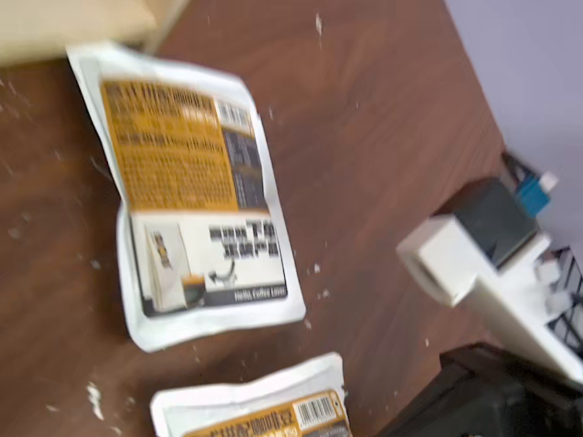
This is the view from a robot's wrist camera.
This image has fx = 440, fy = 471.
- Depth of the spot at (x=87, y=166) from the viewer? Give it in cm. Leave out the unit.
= 18.9
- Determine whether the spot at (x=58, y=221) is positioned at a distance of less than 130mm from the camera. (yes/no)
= No
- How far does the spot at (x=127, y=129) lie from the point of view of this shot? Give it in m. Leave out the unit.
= 0.184
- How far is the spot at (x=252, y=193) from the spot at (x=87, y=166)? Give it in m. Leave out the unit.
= 0.073
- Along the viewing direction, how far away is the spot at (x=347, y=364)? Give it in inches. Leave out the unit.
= 10.0
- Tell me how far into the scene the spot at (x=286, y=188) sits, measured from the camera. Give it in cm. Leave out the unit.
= 26.2
